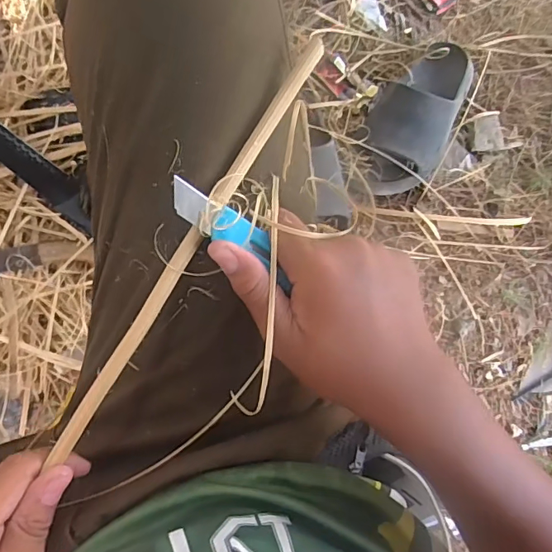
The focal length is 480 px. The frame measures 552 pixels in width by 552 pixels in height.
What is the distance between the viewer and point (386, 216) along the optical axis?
0.733 m

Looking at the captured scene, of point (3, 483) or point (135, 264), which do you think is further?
point (135, 264)

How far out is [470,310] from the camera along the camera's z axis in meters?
0.697

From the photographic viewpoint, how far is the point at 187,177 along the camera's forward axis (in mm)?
265

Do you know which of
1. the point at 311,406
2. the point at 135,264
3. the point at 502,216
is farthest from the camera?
the point at 502,216

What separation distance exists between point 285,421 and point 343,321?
97mm

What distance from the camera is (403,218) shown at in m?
0.723

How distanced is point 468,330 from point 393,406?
0.482 metres

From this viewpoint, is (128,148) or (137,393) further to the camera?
(137,393)

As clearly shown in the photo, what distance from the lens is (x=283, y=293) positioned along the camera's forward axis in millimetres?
266

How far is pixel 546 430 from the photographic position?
0.693 meters

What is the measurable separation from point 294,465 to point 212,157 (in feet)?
0.645

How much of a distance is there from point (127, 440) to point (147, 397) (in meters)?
0.032

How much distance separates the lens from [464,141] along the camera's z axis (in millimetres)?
722

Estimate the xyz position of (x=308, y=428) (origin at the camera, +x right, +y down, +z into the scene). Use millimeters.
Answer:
(22, 103, 323)

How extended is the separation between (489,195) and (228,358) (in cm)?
58.5

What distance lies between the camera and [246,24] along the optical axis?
9.99 inches

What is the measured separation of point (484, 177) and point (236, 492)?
2.038ft

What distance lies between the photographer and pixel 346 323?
0.255 m

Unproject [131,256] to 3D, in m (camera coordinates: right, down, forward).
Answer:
(-0.088, -0.012, 0.293)

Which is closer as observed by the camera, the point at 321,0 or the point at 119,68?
the point at 119,68

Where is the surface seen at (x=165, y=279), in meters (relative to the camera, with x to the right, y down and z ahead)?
(-0.061, 0.002, 0.264)

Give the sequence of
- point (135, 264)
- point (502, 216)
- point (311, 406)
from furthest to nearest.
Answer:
1. point (502, 216)
2. point (311, 406)
3. point (135, 264)
